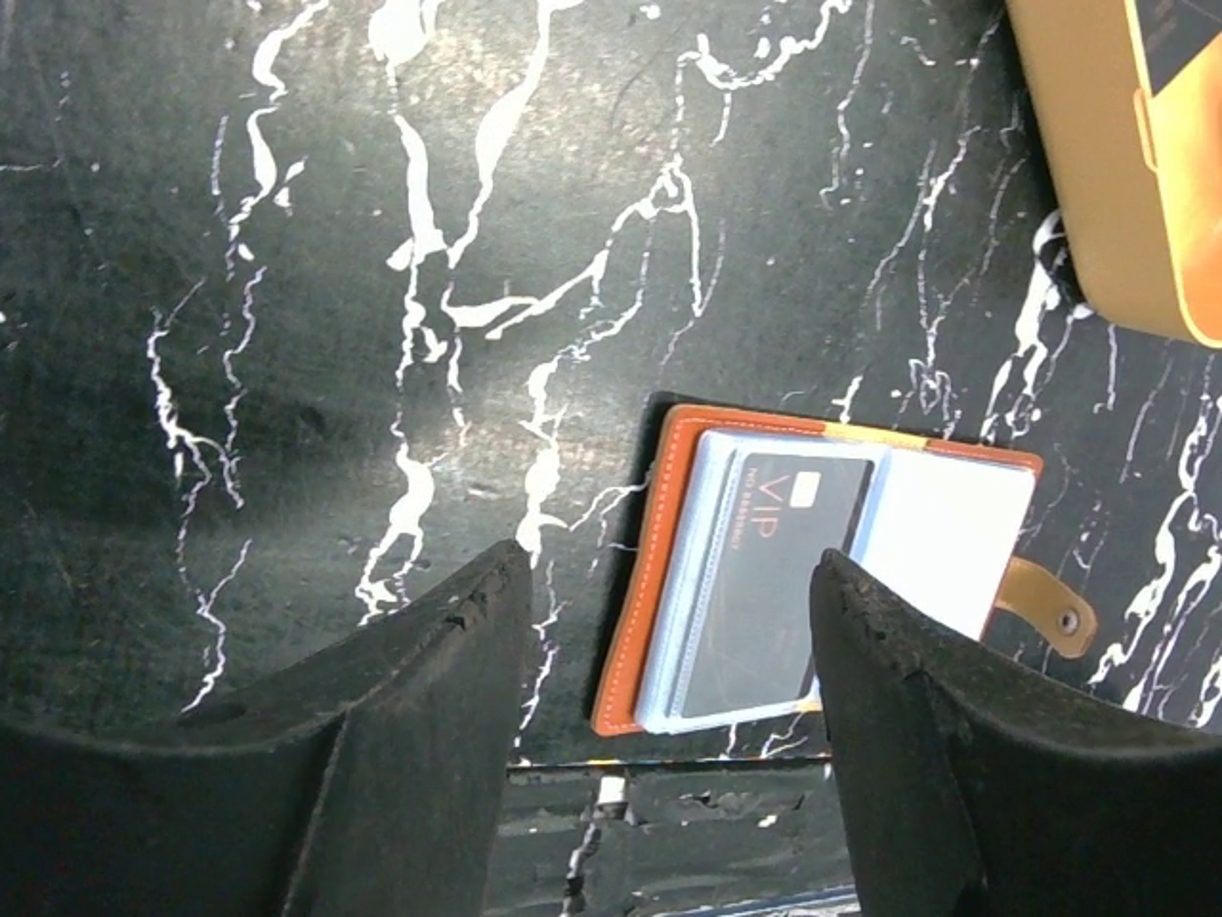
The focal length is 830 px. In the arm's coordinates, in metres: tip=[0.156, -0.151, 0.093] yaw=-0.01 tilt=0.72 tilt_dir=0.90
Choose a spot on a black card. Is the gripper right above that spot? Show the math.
Black card: pixel (799, 497)
Spot straight below the gripper: (524, 447)
Offset right in the picture ~ 0.078 m
Offset up in the picture ~ -0.022 m
Picture right, in the arm's axes = (cos(yaw), sin(yaw)) = (cos(-0.01), sin(-0.01)) = (1.000, -0.010)
Picture up, in the arm's axes = (-sin(yaw), cos(yaw)) = (0.010, 1.000)
Move = offset right * picture right + offset up * picture up = 0.078 * (1.000, -0.010) + (-0.022) * (0.010, 1.000) = (0.078, -0.023) m
New position = tip + move = (0.156, -0.151) + (0.078, -0.023) = (0.234, -0.174) m
Length of the move = sqrt(0.078**2 + (-0.023)**2) = 0.081 m
Lined up (within 0.02 m)? 0.081 >= 0.02, so no
